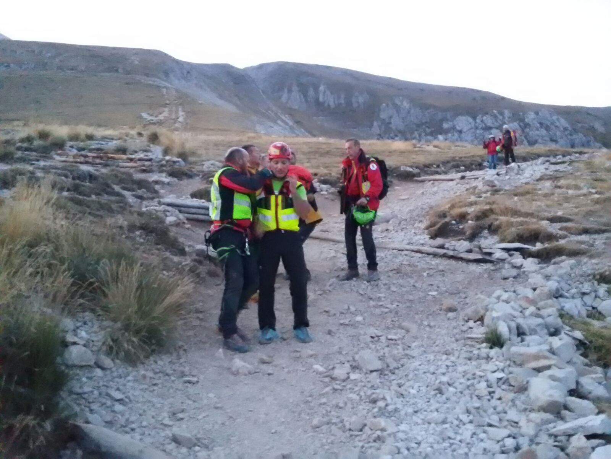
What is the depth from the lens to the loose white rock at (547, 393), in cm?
431.6
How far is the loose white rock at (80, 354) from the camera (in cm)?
443.4
